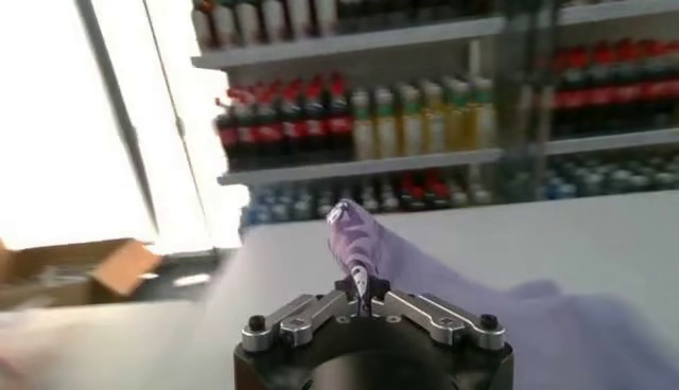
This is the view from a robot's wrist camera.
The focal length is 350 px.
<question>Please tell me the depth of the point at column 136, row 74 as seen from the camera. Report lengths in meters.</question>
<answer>1.612m</answer>
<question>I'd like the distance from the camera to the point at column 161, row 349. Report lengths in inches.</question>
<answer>14.2in</answer>
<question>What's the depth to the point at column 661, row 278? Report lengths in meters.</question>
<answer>0.371m</answer>
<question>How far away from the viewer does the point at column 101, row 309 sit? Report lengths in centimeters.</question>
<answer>42.8cm</answer>
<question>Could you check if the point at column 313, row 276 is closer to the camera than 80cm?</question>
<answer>yep</answer>
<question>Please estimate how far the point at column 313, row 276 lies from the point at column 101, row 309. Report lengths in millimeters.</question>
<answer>264mm</answer>
